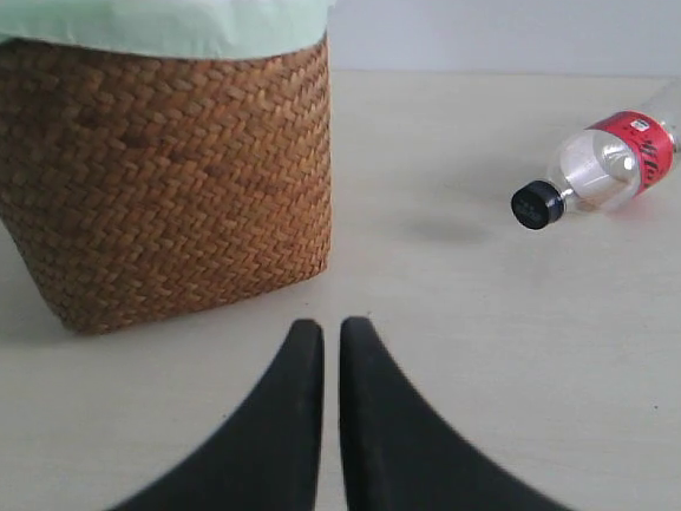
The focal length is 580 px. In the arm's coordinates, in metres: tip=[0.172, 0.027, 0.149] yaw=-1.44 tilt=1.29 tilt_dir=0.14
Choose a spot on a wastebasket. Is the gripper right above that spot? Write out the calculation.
Wastebasket: pixel (150, 170)
Spot straight below the gripper: below the picture
Gap right in the picture ~ -0.085 m
Gap up in the picture ~ 0.146 m
Picture right, in the arm's axes = (cos(yaw), sin(yaw)) = (cos(-1.44), sin(-1.44)) = (0.130, -0.991)
Picture up, in the arm's axes = (-sin(yaw), cos(yaw)) = (0.991, 0.130)
Move = gap right * picture right + gap up * picture up = -0.085 * (0.130, -0.991) + 0.146 * (0.991, 0.130) = (0.134, 0.103) m
New position = tip + move = (0.172, 0.027) + (0.134, 0.103) = (0.306, 0.130) m
Distance to move = sqrt(0.134**2 + 0.103**2) = 0.169 m
Lined up (within 0.02 m)? 0.169 >= 0.02, so no
